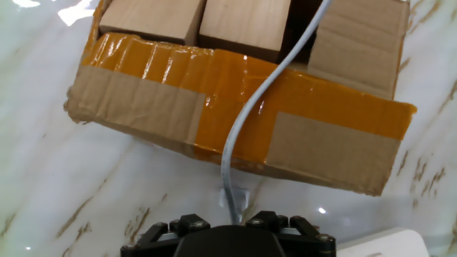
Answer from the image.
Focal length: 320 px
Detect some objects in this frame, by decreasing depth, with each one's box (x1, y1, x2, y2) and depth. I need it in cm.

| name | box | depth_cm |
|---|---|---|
| wooden block | [200, 0, 291, 61] | 23.2 |
| wooden block | [100, 0, 206, 46] | 21.8 |
| cardboard box | [64, 0, 416, 196] | 20.0 |

